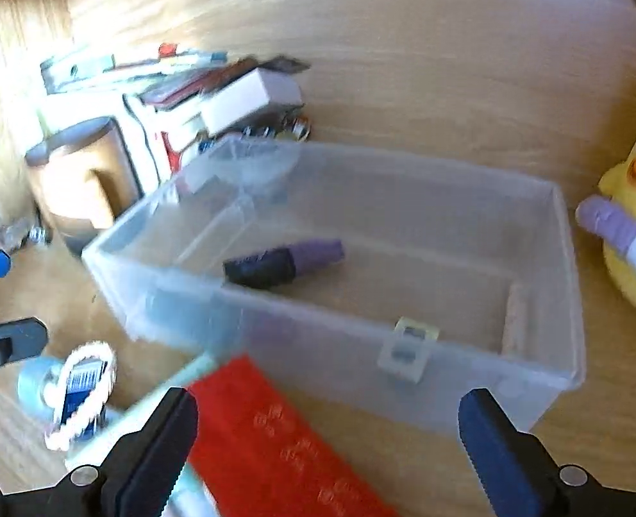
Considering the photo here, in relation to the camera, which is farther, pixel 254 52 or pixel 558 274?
pixel 254 52

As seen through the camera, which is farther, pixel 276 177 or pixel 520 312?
pixel 276 177

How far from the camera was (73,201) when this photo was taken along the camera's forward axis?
28.5cm

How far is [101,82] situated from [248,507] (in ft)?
1.268

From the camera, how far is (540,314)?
0.197 metres

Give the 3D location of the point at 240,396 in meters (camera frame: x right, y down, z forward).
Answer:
(-0.037, 0.065, 0.178)

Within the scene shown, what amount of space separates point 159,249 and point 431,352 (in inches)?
7.74

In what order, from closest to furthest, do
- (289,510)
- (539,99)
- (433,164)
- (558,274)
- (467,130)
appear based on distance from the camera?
(289,510) → (558,274) → (433,164) → (539,99) → (467,130)

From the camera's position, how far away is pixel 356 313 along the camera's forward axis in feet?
0.823

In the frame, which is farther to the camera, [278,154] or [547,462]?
[278,154]

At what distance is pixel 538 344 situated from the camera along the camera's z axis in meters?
0.181

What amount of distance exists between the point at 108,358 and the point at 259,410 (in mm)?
94

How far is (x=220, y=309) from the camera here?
17.7 centimetres

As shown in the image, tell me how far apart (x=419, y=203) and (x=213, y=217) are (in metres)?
0.161

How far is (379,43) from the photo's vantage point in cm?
31.7

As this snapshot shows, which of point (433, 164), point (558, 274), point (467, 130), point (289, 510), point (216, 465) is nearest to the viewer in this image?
point (289, 510)

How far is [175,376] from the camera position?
20.4 centimetres

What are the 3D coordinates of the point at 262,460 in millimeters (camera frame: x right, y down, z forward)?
(-23, 82, 145)

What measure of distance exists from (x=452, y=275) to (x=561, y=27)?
23.0 cm

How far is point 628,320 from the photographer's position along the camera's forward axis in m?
0.218

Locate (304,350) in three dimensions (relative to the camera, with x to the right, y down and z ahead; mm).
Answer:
(-6, 41, 173)

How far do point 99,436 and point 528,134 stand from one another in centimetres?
38.6

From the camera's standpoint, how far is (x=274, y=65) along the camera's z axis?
33.2 centimetres
